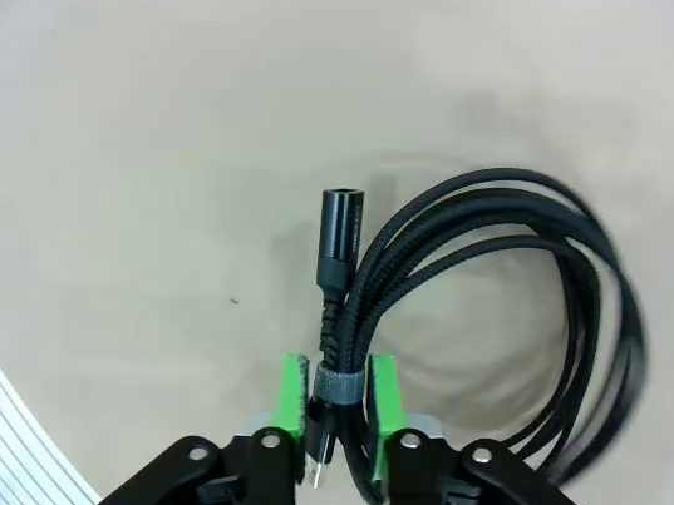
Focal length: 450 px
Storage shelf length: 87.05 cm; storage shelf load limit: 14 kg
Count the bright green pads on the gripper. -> There are two bright green pads.
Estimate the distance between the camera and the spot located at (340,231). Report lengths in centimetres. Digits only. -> 12.9
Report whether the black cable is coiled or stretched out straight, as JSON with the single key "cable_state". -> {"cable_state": "coiled"}
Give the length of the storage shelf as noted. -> 87.05 cm
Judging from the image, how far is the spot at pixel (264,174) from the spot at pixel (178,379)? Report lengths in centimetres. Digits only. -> 9.8
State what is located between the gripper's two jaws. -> The strap-wrapped part of the black cable is between the gripper's two jaws.
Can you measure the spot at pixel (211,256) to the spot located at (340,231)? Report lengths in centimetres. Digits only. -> 7.2
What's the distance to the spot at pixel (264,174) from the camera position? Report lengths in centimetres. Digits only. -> 17.3
